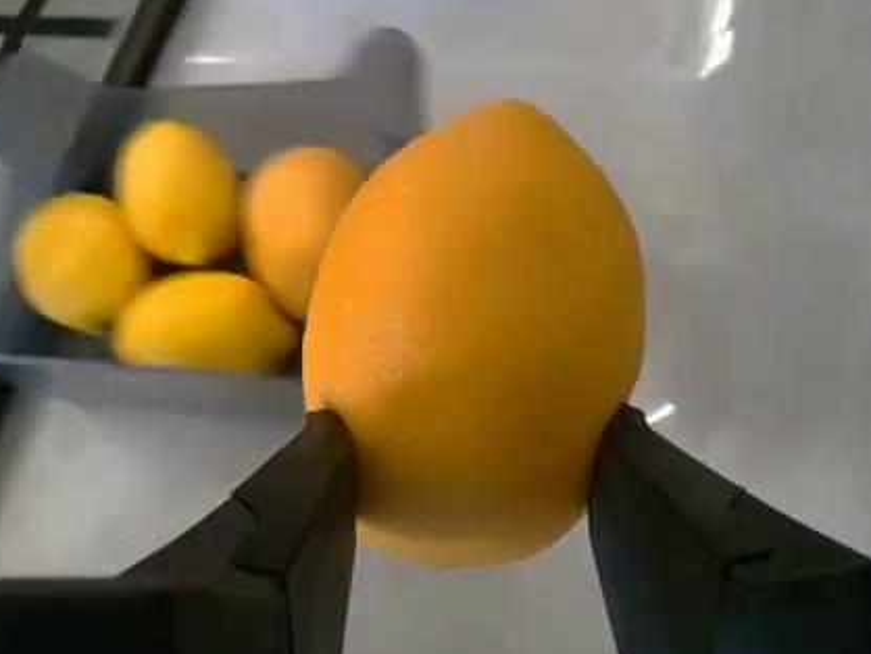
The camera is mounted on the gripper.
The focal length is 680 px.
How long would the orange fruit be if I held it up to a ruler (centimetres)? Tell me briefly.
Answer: Judging from the image, the orange fruit is about 7.5 cm long.
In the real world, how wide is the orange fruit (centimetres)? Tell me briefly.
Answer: From the image, the width of the orange fruit is estimated at 5.1 cm.
